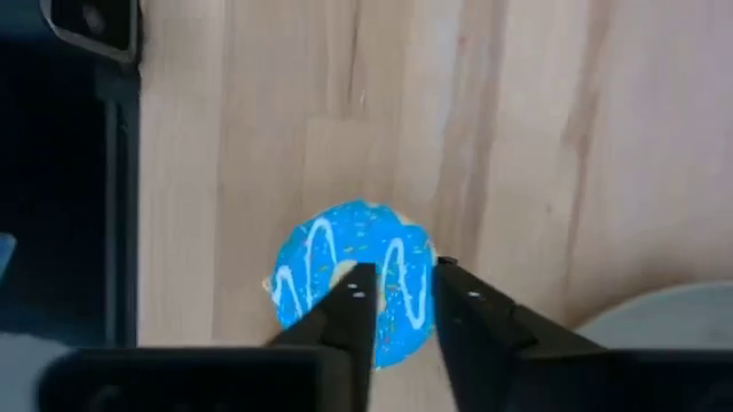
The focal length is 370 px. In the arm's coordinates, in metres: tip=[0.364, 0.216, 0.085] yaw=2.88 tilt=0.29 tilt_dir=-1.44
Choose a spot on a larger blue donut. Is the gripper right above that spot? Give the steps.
Larger blue donut: pixel (362, 234)
Where the gripper would land: (406, 236)
Error right in the image ≈ -0.020 m
Error up in the image ≈ 0.001 m
Image right, in the arm's axes = (cos(yaw), sin(yaw)) = (cos(2.88), sin(2.88)) = (-0.966, 0.259)
Image up, in the arm's axes = (-sin(yaw), cos(yaw)) = (-0.259, -0.966)
Move = error right * image right + error up * image up = -0.020 * (-0.966, 0.259) + 0.001 * (-0.259, -0.966) = (0.019, -0.006) m
Goal = tip + move = (0.364, 0.216) + (0.019, -0.006) = (0.383, 0.210) m
Distance to move = sqrt(0.019^2 + (-0.006)^2) = 0.01992 m
Lined up (within 0.02 m)? 0.01992 < 0.02, so yes
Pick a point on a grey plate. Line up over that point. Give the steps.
Grey plate: pixel (678, 318)
Where the gripper would land: (406, 236)
Error right in the image ≈ 0.134 m
Error up in the image ≈ -0.045 m
Image right, in the arm's axes = (cos(yaw), sin(yaw)) = (cos(2.88), sin(2.88)) = (-0.966, 0.259)
Image up, in the arm's axes = (-sin(yaw), cos(yaw)) = (-0.259, -0.966)
Move = error right * image right + error up * image up = 0.134 * (-0.966, 0.259) + (-0.045) * (-0.259, -0.966) = (-0.118, 0.078) m
Goal = tip + move = (0.364, 0.216) + (-0.118, 0.078) = (0.246, 0.294) m
Distance to move = sqrt((-0.118)^2 + 0.078^2) = 0.141 m
Lined up to begin with (within 0.02 m)? 0.141 >= 0.02, so no
